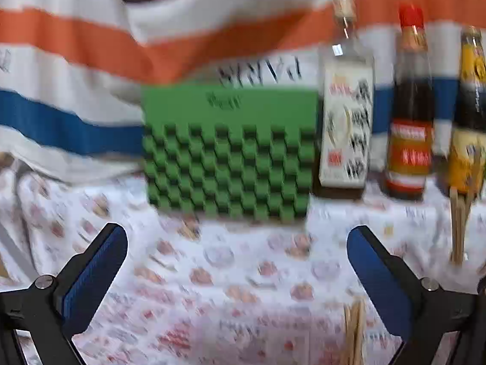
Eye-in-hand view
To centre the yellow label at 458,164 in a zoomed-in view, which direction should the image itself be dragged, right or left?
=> Left
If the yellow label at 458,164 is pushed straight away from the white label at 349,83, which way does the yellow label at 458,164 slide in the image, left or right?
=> Right
